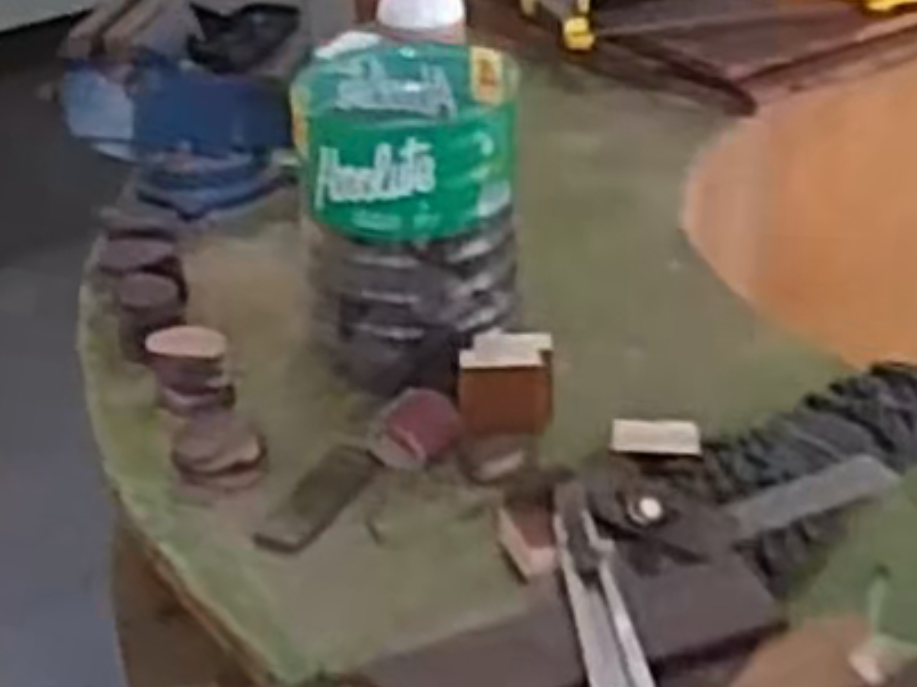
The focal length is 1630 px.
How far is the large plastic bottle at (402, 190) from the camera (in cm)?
106.5
